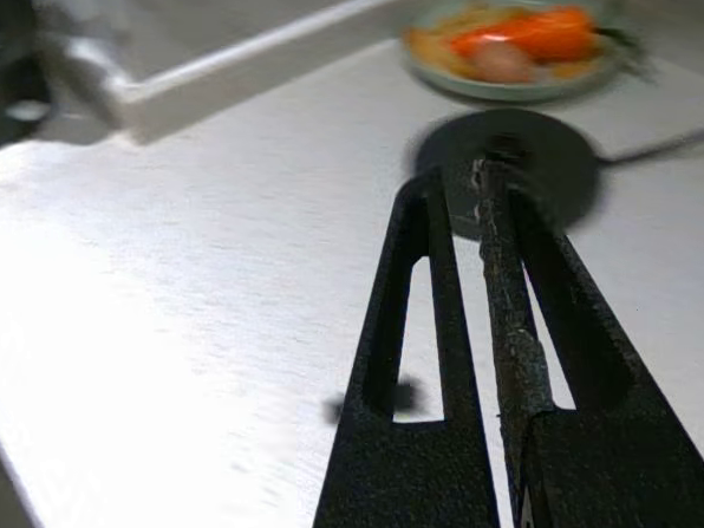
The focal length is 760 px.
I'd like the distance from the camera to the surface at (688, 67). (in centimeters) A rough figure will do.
61 centimeters
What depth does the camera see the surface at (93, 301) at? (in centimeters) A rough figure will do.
49 centimeters
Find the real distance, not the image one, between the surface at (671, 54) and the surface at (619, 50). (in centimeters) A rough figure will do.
4 centimeters
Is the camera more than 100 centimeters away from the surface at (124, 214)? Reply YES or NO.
NO
